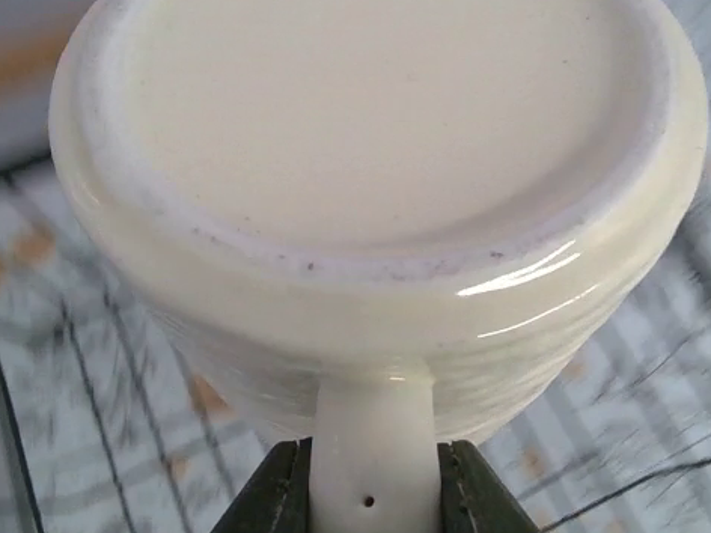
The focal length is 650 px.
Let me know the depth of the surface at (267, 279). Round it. About 8 centimeters from the camera.
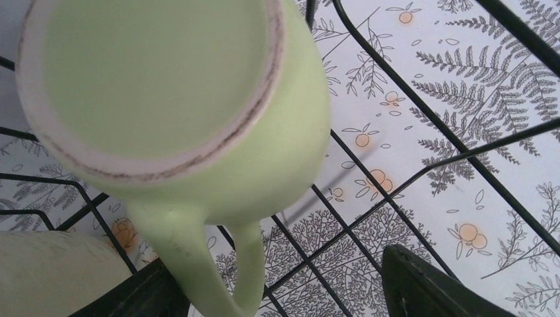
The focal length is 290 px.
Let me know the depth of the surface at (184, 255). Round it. About 7 centimeters from the camera.
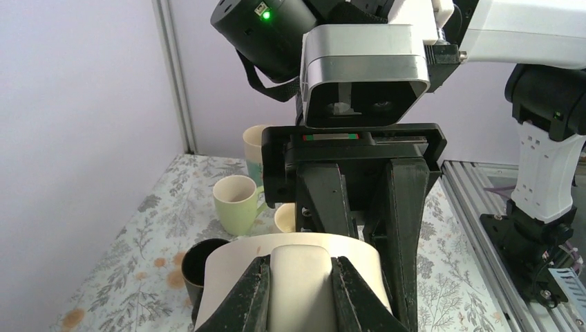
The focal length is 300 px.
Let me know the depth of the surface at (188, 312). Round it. About 47 centimeters from the camera.
